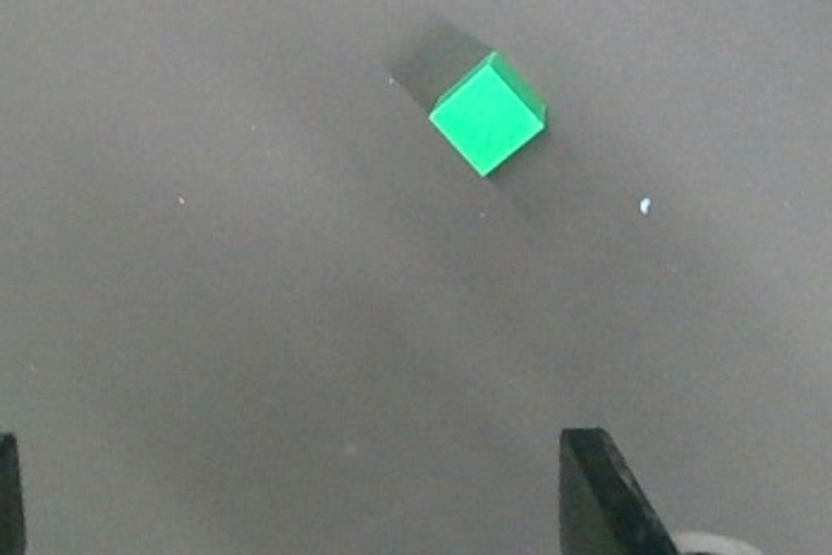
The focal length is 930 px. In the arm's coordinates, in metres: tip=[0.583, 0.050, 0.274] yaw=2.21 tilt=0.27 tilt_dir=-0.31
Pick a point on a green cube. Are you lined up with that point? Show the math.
Green cube: at (491, 113)
Where the gripper would land: (454, 147)
Offset right in the picture ≈ 0.016 m
Offset up in the picture ≈ 0.015 m
Picture right, in the arm's axes = (cos(yaw), sin(yaw)) = (cos(2.21), sin(2.21)) = (-0.597, 0.803)
Picture up, in the arm's axes = (-sin(yaw), cos(yaw)) = (-0.803, -0.597)
Move = offset right × picture right + offset up × picture up = 0.016 × (-0.597, 0.803) + 0.015 × (-0.803, -0.597) = (-0.022, 0.004) m
Goal = tip + move = (0.583, 0.050) + (-0.022, 0.004) = (0.561, 0.054) m
Distance to move = √((-0.022)² + 0.004²) = 0.022 m
Lined up (within 0.02 m)? 0.022 ≥ 0.02, so no
